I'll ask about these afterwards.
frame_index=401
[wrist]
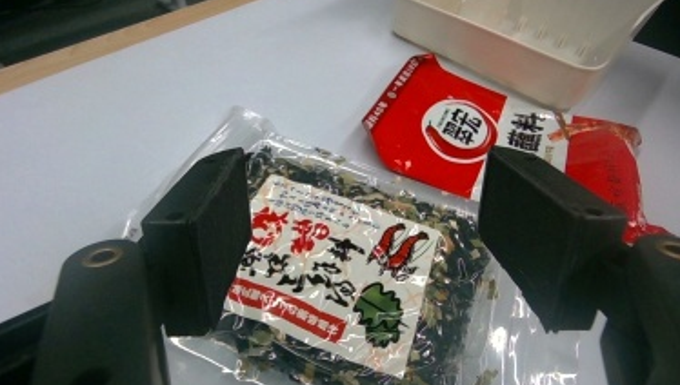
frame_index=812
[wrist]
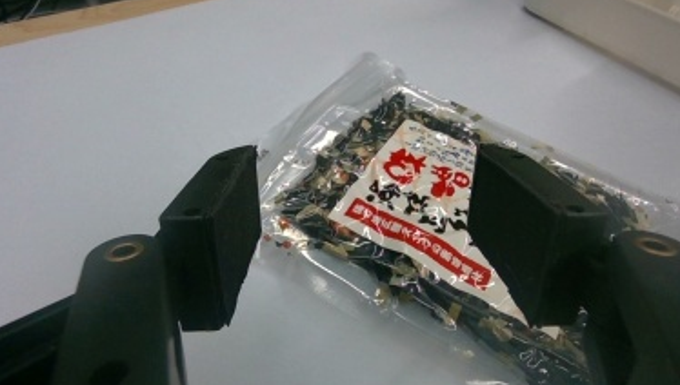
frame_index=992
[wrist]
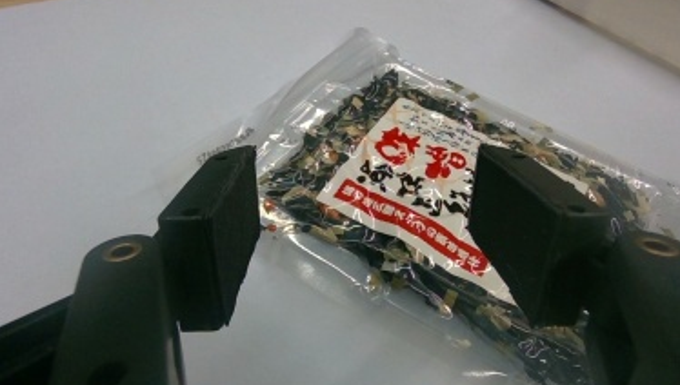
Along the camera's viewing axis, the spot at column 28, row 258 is 172 mm out.
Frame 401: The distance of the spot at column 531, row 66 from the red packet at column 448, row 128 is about 102 mm.
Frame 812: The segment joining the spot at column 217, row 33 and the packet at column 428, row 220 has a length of 248 mm.
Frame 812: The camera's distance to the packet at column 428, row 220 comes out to 209 mm.
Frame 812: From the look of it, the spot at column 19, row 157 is 231 mm from the camera.
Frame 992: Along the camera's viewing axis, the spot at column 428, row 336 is 163 mm out.
